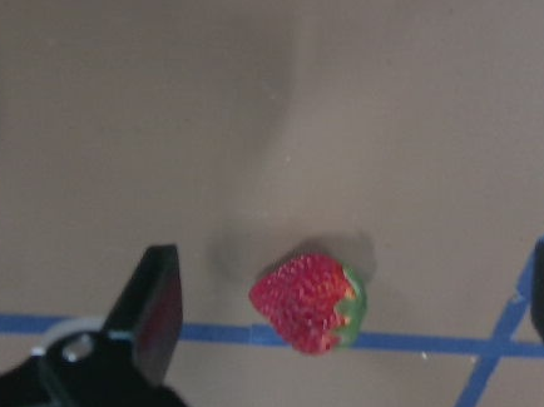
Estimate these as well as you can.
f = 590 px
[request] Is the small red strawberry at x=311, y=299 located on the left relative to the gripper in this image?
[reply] yes
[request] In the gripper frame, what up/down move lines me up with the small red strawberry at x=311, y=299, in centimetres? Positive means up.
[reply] -3.4
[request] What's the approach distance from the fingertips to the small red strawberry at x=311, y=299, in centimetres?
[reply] 3.8
